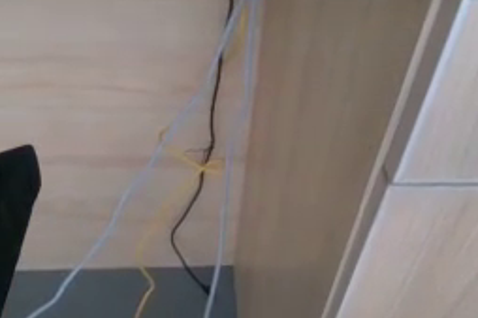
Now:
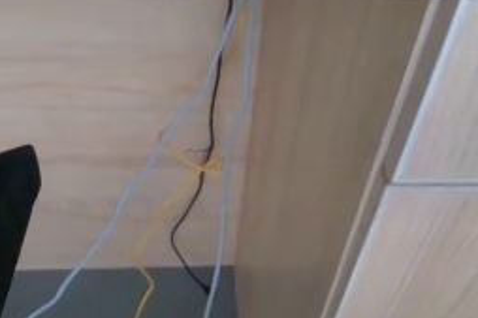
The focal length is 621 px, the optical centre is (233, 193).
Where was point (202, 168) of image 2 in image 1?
[202, 168]
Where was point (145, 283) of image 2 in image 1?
[145, 283]
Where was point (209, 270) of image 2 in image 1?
[209, 270]
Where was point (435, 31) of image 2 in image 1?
[437, 30]
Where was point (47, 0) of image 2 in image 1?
[48, 0]
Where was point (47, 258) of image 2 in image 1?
[47, 258]
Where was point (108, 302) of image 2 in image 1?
[108, 301]
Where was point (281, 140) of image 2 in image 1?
[281, 140]
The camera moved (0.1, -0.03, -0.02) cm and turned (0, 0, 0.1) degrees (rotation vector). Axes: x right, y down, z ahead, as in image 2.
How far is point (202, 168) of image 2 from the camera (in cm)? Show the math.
Match in image 1: (202, 168)
Lens distortion: small
Without the rotation = (202, 168) rotated by (0, 0, -0.1) degrees = (202, 168)
Shift in x = 202 - 202 = 0 px, too small to triangulate
Depth ~ 105.5 cm
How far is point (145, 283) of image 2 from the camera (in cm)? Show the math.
Match in image 1: (145, 283)
Lens distortion: small
Without the rotation = (145, 283) rotated by (0, 0, -0.1) degrees = (145, 283)
Shift in x = 145 - 145 = 0 px, too small to triangulate
Depth ~ 124.1 cm
